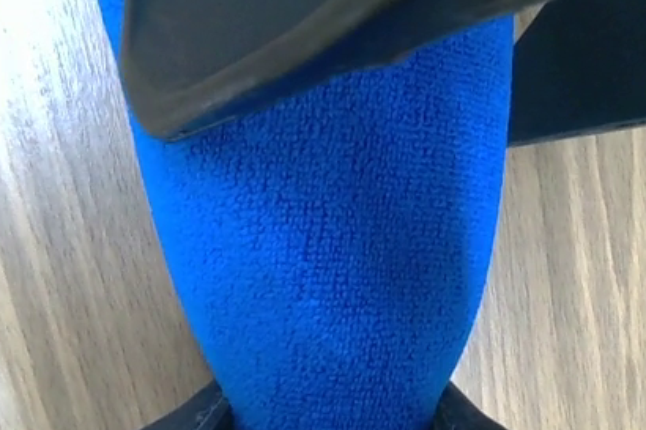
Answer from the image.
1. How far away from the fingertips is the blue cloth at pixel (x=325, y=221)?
Around 6.2 cm
